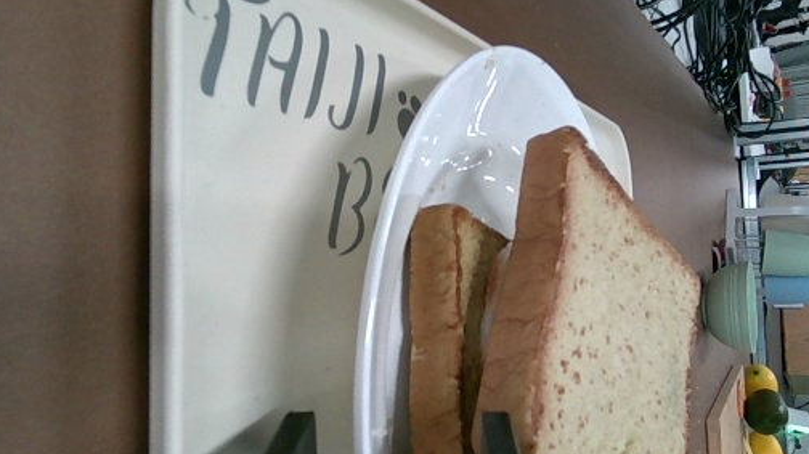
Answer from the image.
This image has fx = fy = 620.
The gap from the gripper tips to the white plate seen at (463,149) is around 102 mm.
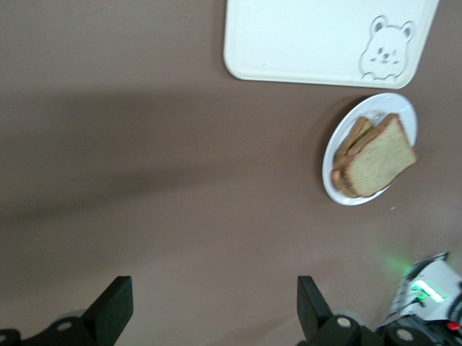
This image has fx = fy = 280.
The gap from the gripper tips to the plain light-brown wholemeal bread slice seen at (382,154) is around 443 mm.
